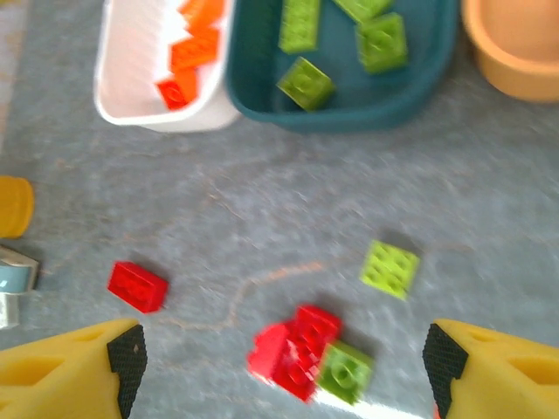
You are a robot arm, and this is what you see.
In a mirror-image copy of the picture, is the red brick located at (136,285) farther right than the lone yellow-green brick located at (390,267)?
A: no
B: yes
B

Along the image's horizontal, which way should someone push the lone yellow-green brick located at (390,267) to move it toward the red brick located at (136,285), left or right?
A: right
B: left
B

